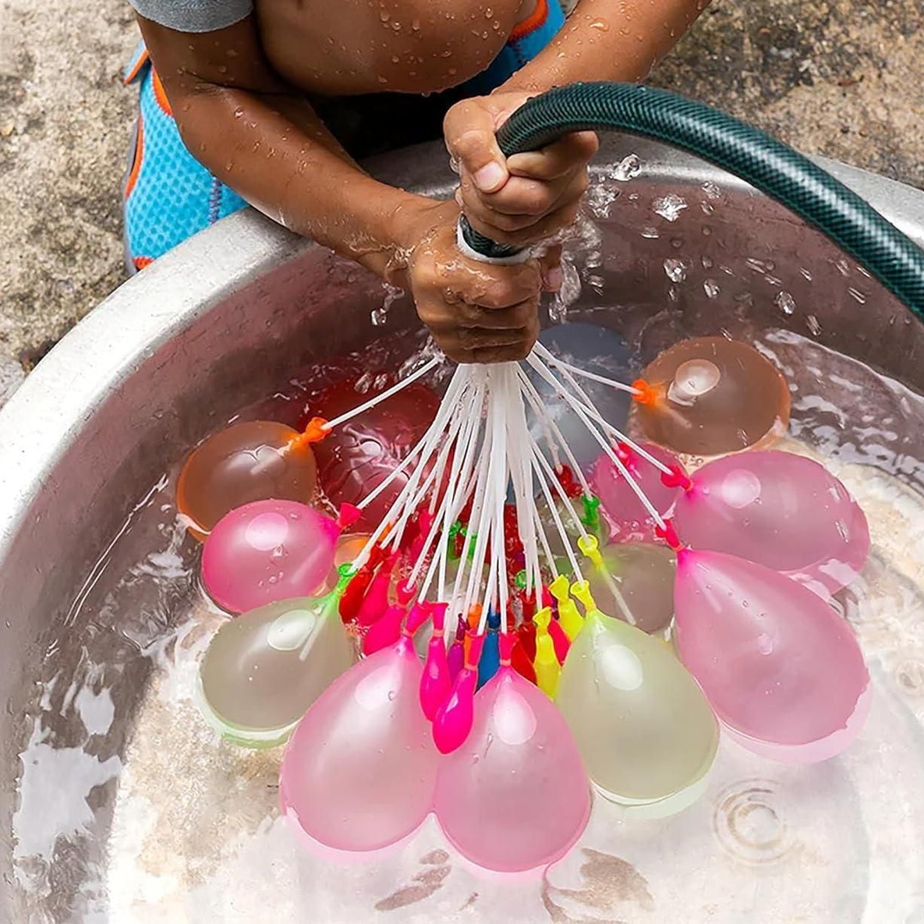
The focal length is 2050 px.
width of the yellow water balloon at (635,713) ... 0.056 m
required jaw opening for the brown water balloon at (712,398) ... 0.056 m
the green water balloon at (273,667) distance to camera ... 0.881 m
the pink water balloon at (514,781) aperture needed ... 0.061 m
